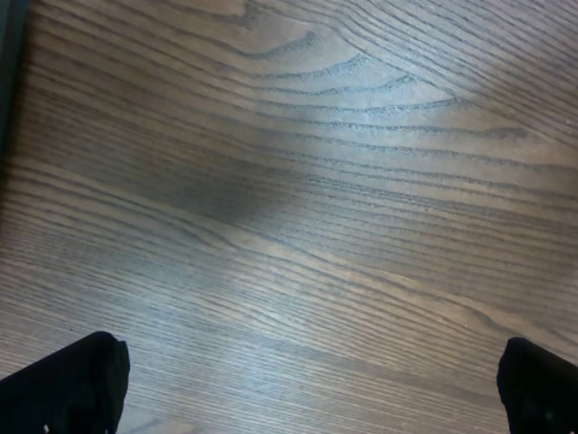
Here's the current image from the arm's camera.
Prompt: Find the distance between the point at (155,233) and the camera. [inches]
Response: Approximately 9.7 inches

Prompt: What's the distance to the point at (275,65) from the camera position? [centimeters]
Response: Approximately 22.0 centimeters

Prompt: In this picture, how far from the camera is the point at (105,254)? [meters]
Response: Approximately 0.249 meters

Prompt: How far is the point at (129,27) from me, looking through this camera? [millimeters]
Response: Approximately 210 millimeters

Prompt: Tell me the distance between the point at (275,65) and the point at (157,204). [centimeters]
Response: Approximately 10.8 centimeters

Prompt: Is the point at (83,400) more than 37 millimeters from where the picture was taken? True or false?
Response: True

